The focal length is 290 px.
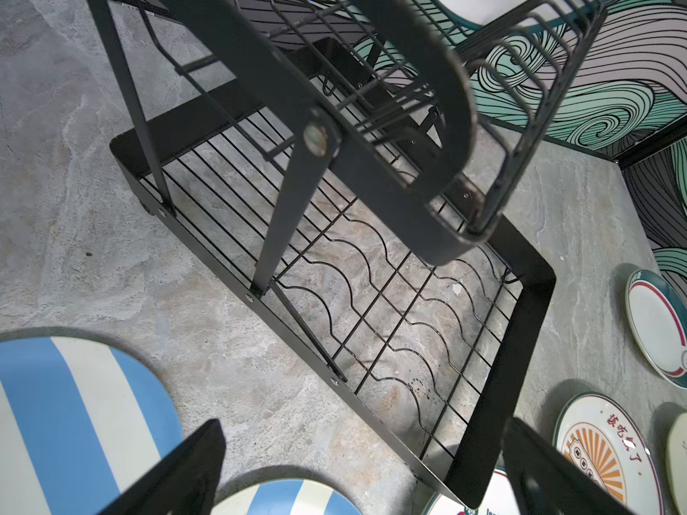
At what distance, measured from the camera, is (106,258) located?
0.270 m

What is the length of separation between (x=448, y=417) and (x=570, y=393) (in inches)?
8.76

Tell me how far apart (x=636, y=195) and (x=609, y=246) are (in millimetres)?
260

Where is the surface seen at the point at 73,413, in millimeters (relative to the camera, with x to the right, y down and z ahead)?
(-199, 109, 226)

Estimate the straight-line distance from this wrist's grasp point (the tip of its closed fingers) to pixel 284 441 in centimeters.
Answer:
20.8

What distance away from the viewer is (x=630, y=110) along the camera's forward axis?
1.855 ft

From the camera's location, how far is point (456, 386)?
1.047 feet

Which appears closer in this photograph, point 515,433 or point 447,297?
point 515,433

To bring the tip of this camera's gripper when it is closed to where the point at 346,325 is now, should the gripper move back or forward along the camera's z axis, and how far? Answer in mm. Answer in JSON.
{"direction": "forward", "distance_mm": 214}

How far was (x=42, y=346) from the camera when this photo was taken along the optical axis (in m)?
0.233

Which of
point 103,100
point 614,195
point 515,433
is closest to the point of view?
point 515,433

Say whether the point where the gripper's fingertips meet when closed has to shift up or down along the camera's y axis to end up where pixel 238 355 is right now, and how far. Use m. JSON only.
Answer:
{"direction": "down", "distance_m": 0.034}

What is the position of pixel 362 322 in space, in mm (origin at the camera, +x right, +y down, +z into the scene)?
(21, 67, 314)

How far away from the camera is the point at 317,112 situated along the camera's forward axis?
7.7 cm

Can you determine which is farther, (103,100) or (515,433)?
(103,100)

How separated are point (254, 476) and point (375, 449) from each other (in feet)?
0.370

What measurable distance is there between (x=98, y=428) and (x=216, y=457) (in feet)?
0.689

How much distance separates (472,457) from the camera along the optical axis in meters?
0.265

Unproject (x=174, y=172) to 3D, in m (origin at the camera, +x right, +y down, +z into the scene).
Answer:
(-0.169, -0.080, 0.307)

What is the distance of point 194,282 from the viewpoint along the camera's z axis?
0.285 meters

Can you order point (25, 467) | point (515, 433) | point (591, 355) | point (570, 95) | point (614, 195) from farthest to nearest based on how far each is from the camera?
point (614, 195) → point (570, 95) → point (591, 355) → point (25, 467) → point (515, 433)

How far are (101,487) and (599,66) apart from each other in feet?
2.723

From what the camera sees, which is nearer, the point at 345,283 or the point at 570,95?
the point at 345,283

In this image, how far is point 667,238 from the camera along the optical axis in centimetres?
60.1

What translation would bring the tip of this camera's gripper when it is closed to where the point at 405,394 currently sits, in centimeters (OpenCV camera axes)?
(6.1, 8.7, 21.2)

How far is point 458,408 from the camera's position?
0.316m
